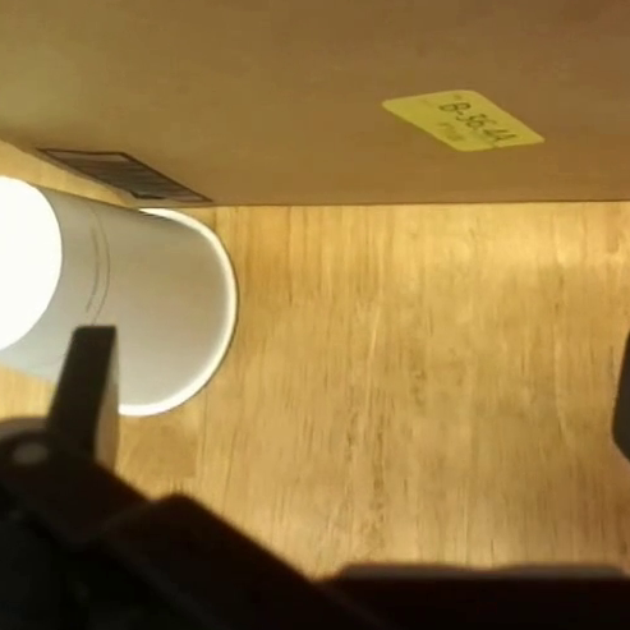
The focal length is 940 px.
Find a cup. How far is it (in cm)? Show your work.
Position in the image: (40, 263)
Edge pixels: (42, 377), (108, 204)
Size in the image = sqrt((108 - 42)^2 + (377 - 204)^2) = 185 px
Real size: about 6.4 cm
Depth = focal length * real size / size in the image = 940 * 6.4 / 185 = 32.5 cm
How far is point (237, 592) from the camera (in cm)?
8.5
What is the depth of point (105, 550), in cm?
9.1
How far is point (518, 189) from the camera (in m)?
0.32
